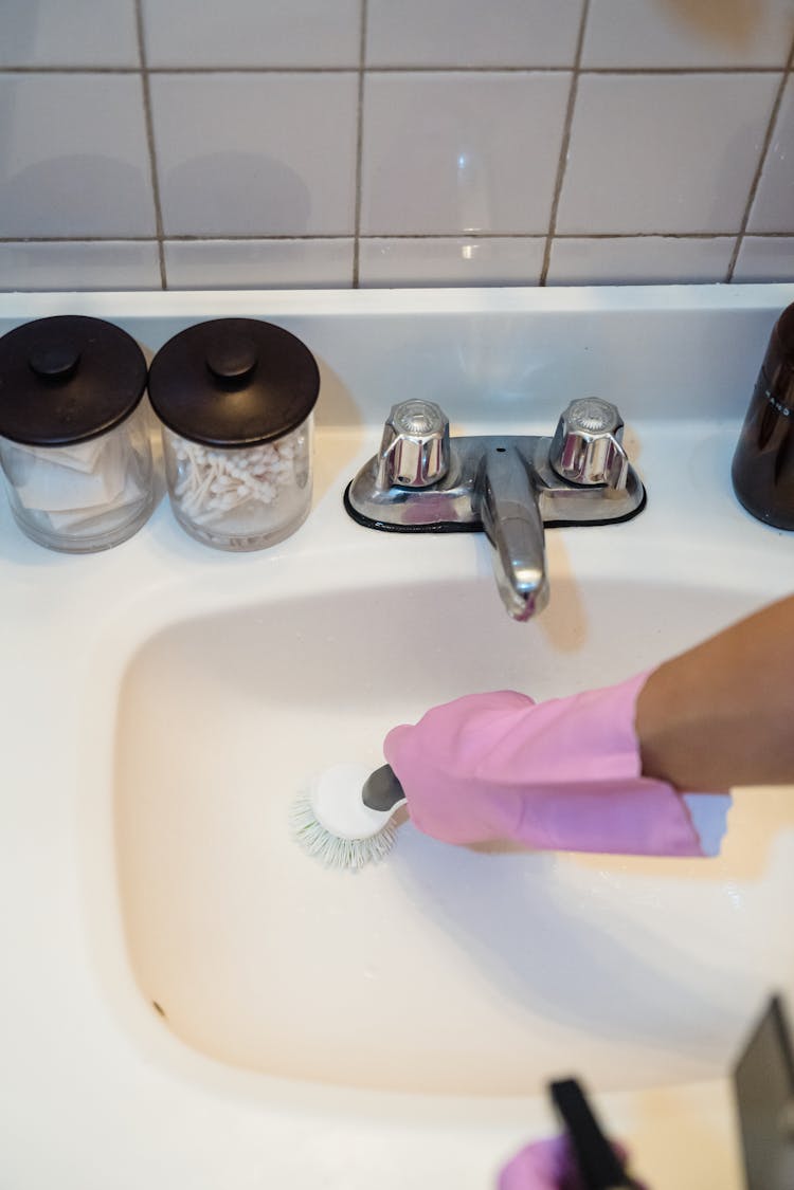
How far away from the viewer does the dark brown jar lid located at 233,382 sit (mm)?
914 mm
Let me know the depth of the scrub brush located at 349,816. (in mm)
990 mm
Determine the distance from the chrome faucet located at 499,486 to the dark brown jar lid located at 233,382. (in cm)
16.5 cm
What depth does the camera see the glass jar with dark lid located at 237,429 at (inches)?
35.6 in
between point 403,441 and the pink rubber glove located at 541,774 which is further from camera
point 403,441
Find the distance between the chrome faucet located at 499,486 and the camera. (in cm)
97.8 cm
